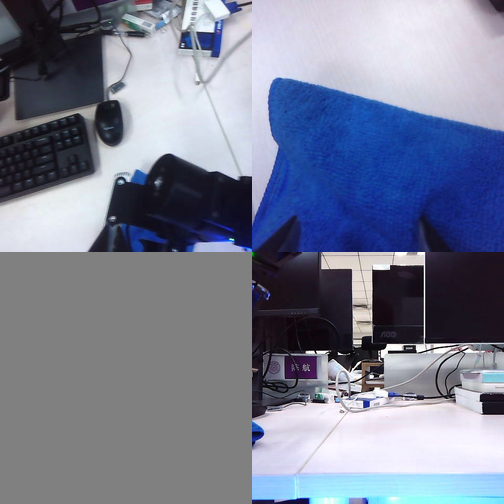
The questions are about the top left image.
Is the dark arm housing at (212, 205) positioned less than 6.8cm from the arm's fingertips?
No
